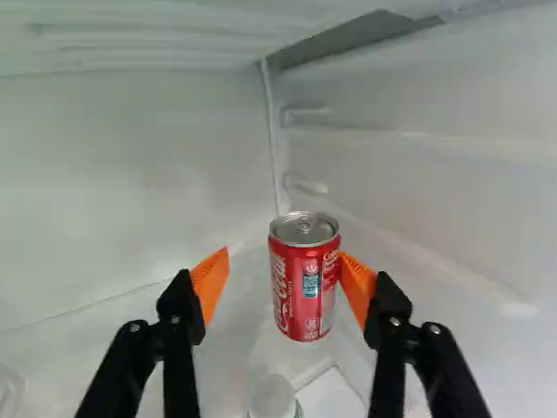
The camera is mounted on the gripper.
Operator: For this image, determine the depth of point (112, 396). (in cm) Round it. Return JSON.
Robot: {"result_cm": 8}
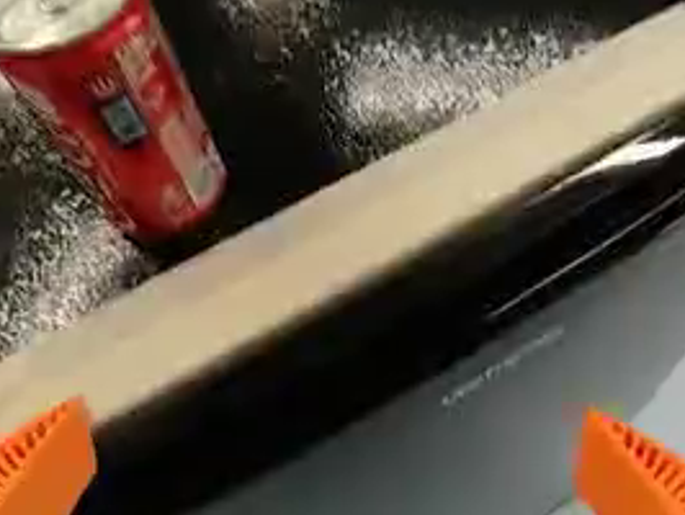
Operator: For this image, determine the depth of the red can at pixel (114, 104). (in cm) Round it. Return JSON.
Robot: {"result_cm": 27}
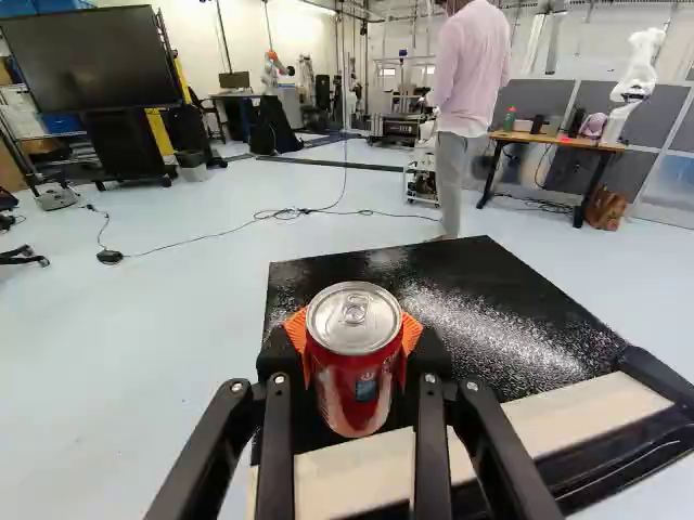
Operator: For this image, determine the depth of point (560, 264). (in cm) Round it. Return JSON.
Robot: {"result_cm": 194}
